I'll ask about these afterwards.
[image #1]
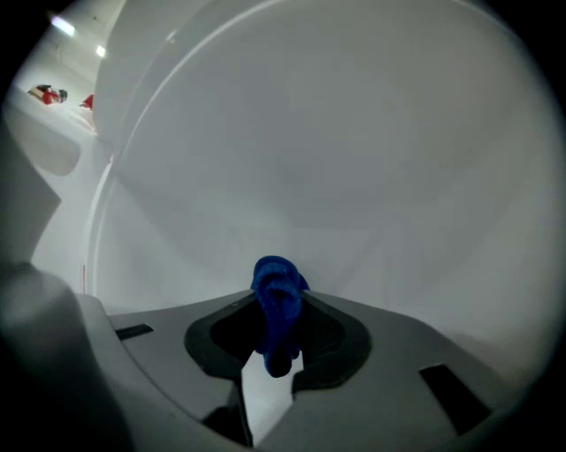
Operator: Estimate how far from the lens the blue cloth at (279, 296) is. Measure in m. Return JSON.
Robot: {"estimate_m": 0.095}
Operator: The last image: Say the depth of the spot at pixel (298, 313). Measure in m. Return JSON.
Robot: {"estimate_m": 0.085}
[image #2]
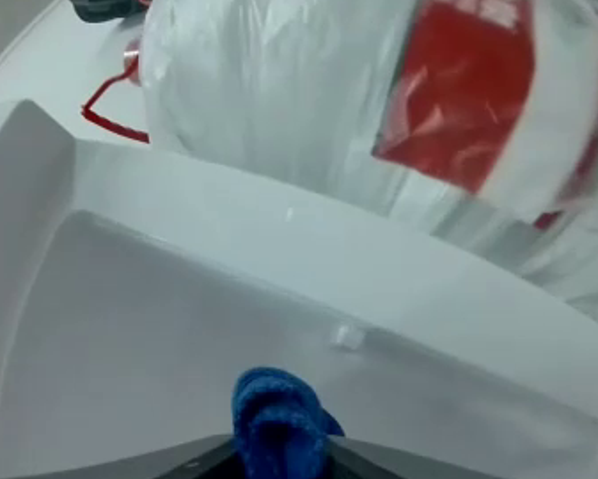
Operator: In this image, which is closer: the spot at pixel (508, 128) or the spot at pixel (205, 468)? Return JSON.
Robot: {"estimate": "spot at pixel (205, 468)"}
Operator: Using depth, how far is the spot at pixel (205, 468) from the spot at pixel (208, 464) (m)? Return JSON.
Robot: {"estimate_m": 0.004}
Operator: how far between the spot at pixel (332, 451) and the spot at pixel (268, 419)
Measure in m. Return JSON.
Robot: {"estimate_m": 0.026}
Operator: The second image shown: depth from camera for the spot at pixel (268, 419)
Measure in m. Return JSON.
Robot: {"estimate_m": 0.082}
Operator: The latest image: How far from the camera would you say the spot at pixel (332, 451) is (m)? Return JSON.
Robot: {"estimate_m": 0.070}
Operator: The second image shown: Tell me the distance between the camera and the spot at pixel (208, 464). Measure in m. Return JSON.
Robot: {"estimate_m": 0.060}
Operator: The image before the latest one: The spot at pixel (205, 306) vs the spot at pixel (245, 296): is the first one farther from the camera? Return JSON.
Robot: {"estimate": false}
